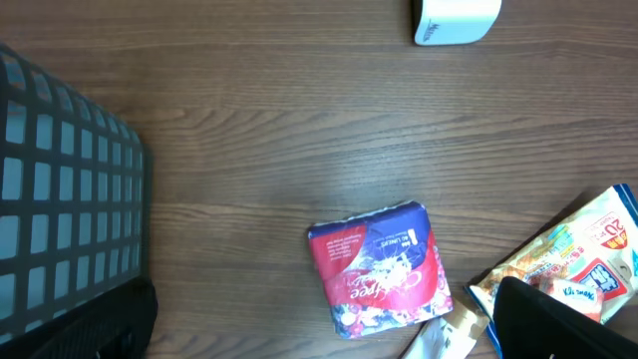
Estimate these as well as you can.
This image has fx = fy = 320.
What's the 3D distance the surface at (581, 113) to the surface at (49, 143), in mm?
~566 millimetres
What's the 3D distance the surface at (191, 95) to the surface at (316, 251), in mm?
~263 millimetres
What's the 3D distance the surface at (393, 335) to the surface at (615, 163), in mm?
~356 millimetres
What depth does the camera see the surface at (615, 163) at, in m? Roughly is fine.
Approximately 0.41 metres.
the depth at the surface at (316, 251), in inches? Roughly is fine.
The depth is 14 inches.
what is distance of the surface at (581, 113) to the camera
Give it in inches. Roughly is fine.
That's 16 inches.
